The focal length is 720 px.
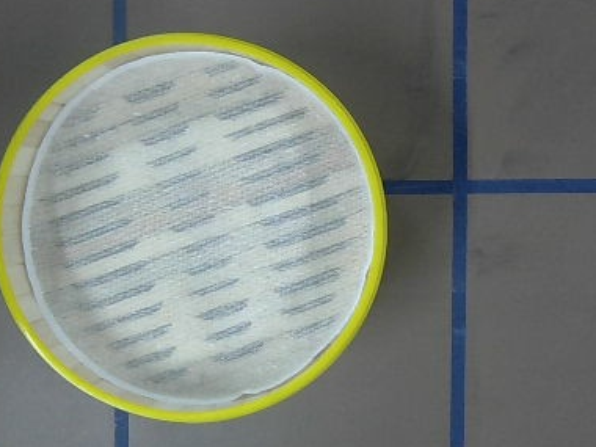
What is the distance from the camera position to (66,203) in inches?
17.41

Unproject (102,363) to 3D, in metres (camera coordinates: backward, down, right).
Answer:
(-0.439, 0.083, -0.116)

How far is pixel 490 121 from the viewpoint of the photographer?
500 mm

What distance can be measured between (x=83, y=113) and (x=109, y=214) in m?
0.062

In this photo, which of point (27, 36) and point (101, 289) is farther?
point (27, 36)

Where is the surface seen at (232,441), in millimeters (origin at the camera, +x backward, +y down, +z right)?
(-535, 159, -47)

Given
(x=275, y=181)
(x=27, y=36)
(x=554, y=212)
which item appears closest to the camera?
(x=275, y=181)

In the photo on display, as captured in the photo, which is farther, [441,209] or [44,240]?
[441,209]

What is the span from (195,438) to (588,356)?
0.950ft

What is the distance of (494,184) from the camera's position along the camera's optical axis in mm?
502

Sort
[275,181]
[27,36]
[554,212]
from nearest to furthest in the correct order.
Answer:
[275,181]
[554,212]
[27,36]

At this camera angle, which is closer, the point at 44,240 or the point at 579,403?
the point at 44,240

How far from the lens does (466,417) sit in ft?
1.691

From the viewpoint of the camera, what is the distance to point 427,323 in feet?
1.686

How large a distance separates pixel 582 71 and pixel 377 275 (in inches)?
8.81

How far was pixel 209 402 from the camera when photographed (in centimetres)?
43.4

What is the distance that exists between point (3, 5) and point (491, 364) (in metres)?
0.435

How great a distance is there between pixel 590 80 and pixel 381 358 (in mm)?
244

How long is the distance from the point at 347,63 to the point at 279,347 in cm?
20.5

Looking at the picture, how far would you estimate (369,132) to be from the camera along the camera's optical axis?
510 millimetres

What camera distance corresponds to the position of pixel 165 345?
0.446 metres

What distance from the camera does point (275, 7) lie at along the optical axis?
1.681 ft

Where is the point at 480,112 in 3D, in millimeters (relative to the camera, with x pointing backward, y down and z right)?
(-500, -78, 128)
